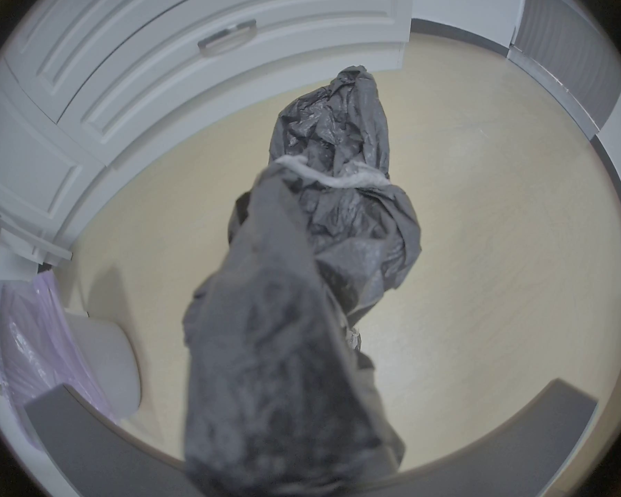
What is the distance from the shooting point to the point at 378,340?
6.64 inches

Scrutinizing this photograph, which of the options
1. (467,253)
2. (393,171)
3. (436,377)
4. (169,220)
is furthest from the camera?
(169,220)

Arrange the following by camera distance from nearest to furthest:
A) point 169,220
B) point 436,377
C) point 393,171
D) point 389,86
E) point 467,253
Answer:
1. point 436,377
2. point 467,253
3. point 393,171
4. point 169,220
5. point 389,86

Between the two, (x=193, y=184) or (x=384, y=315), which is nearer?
(x=384, y=315)

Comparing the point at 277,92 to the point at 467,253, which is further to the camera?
the point at 277,92

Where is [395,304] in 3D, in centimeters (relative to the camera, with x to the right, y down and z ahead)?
(9.0, 6.0, 17.7)

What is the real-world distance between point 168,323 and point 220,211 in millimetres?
186

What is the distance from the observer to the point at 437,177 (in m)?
0.214

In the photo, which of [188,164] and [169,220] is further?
[188,164]

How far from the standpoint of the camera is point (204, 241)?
236 mm

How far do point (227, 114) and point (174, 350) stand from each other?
0.476 metres

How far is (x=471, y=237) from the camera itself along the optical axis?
183mm

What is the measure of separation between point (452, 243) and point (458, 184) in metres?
0.098

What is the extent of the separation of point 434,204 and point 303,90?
14.68 inches

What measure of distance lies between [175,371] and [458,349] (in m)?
0.361

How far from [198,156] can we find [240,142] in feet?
0.324

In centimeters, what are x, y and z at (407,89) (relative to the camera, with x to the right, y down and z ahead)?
(22.1, -35.5, 28.9)

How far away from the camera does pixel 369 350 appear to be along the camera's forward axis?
0.549 ft

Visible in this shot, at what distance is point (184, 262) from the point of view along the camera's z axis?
0.231 meters

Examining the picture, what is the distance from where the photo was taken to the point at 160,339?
201mm

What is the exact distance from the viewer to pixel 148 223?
272 millimetres

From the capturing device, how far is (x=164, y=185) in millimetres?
297

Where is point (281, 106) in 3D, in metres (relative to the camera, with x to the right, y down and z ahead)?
(-0.060, -0.298, 0.312)
